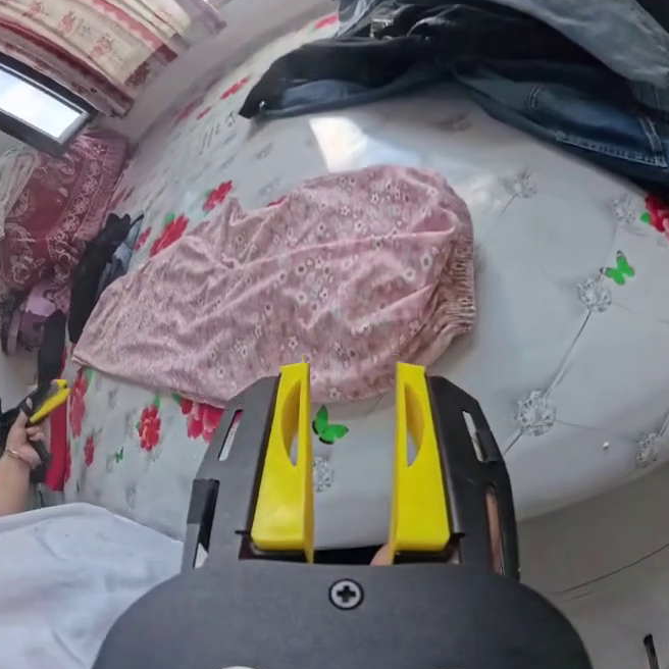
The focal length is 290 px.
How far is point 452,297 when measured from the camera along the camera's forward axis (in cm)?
21.2

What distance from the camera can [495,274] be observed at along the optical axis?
220 millimetres

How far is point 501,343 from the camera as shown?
201 millimetres

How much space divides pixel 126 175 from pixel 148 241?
94.9 centimetres

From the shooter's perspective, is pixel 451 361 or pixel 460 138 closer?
pixel 451 361

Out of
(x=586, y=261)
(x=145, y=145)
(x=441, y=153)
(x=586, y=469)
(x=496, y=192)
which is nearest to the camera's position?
(x=586, y=469)

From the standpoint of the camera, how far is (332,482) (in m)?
0.221

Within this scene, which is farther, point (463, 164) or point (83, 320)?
point (83, 320)

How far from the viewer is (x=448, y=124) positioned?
302mm

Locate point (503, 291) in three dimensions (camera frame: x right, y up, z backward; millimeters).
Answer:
(137, 39, -213)

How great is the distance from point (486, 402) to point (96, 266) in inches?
34.31

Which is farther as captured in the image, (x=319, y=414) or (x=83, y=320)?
(x=83, y=320)

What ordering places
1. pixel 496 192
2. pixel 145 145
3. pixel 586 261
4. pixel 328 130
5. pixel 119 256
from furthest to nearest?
pixel 145 145 → pixel 119 256 → pixel 328 130 → pixel 496 192 → pixel 586 261

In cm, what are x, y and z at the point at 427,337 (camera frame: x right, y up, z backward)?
(7.1, -0.1, -21.4)

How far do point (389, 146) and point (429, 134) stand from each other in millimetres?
55

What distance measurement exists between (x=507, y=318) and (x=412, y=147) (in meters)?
0.247

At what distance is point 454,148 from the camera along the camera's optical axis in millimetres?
285

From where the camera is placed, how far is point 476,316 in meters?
0.216

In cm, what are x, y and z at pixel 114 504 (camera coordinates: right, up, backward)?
(-41.3, -29.7, -37.8)

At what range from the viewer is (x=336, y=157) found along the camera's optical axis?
0.366m

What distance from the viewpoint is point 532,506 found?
14.9cm

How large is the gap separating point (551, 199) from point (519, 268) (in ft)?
0.308

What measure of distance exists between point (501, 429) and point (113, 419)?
2.038ft
